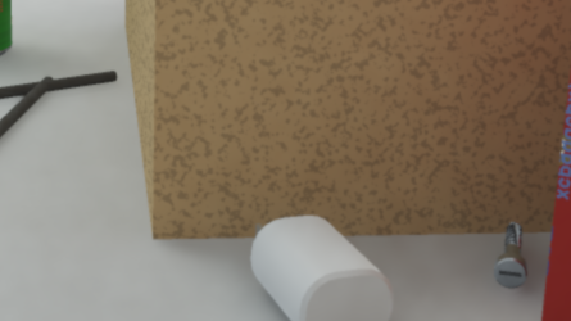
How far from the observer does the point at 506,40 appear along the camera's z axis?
428 mm

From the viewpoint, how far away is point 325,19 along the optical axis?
0.414 metres

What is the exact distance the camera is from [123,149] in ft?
1.738

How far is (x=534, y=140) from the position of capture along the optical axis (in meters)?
0.443

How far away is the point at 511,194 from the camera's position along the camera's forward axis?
0.449 meters

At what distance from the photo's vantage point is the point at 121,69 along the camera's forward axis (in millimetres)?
668

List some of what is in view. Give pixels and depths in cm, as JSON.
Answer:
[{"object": "bolt", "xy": [511, 262], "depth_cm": 40.3}]
